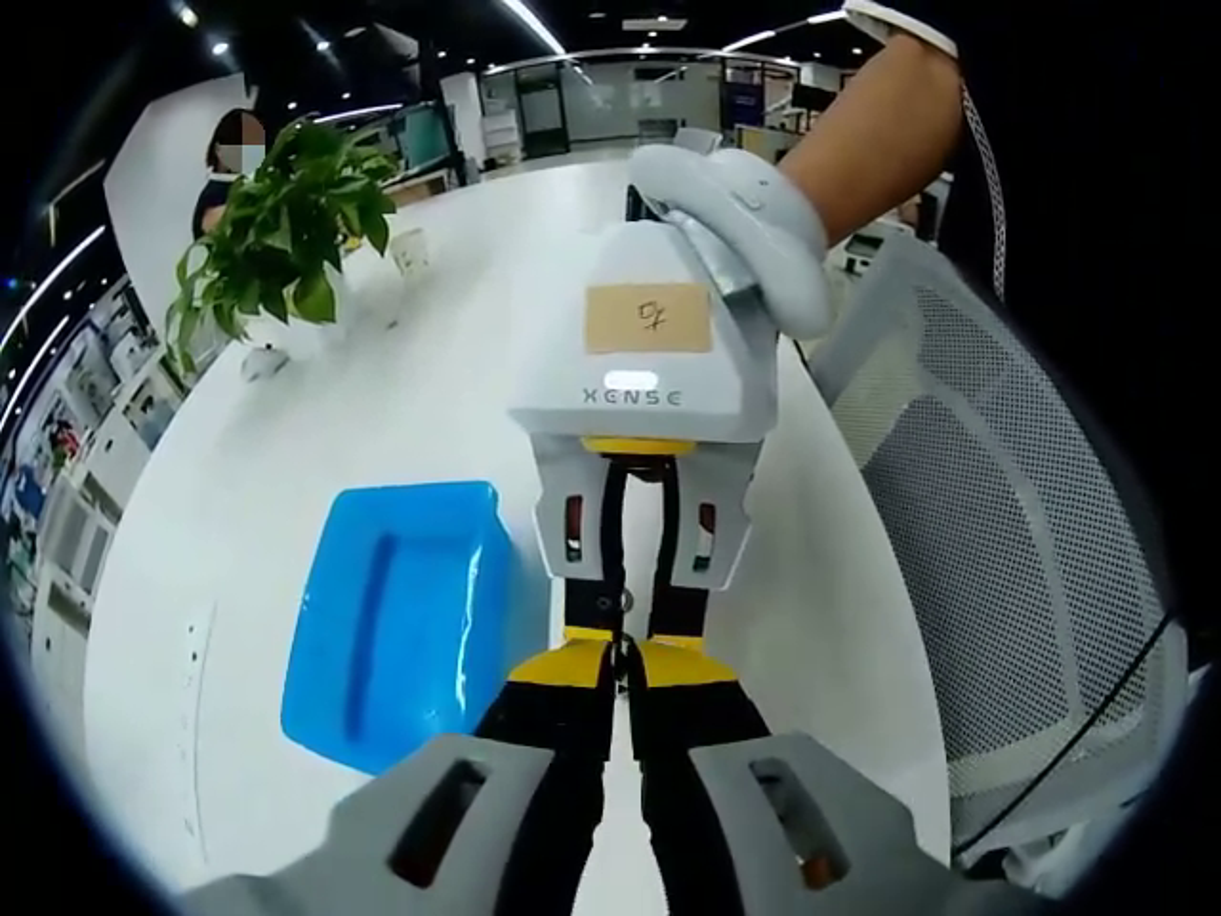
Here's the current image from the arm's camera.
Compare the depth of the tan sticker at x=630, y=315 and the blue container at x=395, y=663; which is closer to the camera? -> the tan sticker
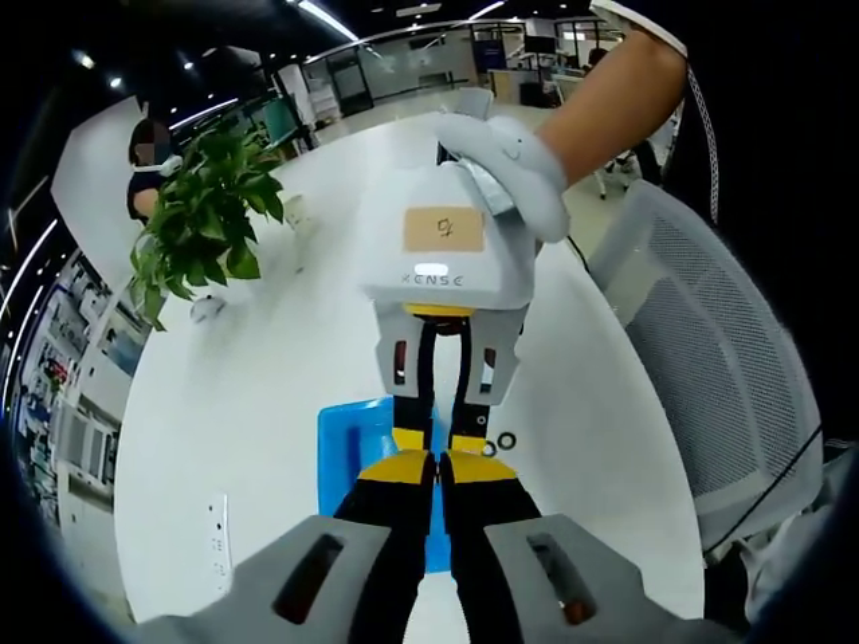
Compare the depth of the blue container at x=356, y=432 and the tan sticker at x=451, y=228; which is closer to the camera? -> the tan sticker
